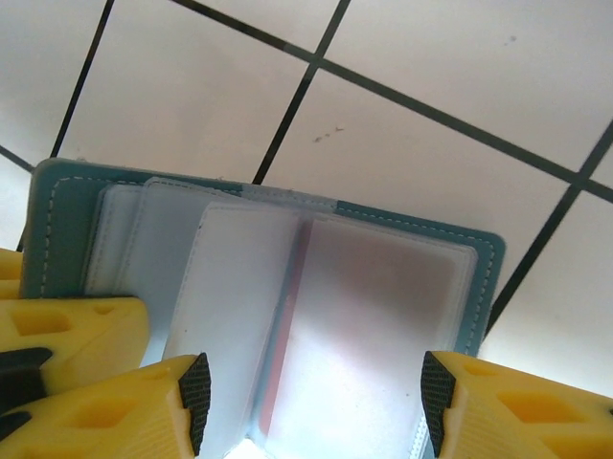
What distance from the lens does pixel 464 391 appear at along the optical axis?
0.07 metres

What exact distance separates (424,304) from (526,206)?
0.05 m

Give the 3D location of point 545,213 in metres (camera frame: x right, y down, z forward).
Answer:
(0.079, -0.007, 0.124)

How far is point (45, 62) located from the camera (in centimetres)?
17.8

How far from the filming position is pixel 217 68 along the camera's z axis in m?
0.15

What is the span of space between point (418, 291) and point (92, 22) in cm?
18.2

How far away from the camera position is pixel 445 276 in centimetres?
12.7

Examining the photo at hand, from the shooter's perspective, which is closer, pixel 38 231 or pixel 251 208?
pixel 38 231

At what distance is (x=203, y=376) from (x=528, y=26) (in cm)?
14.5

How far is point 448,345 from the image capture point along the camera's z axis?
12.7 centimetres

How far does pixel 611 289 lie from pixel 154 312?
14.2cm

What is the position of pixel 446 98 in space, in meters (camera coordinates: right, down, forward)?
(0.049, -0.047, 0.130)

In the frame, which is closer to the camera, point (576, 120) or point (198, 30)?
point (576, 120)

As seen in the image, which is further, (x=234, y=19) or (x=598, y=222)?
(x=234, y=19)

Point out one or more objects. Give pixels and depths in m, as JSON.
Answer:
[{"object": "open card holder", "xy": [57, 220], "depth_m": 0.086}]

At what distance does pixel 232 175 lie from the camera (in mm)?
154

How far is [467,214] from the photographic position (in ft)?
0.43

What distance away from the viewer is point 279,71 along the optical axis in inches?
5.76
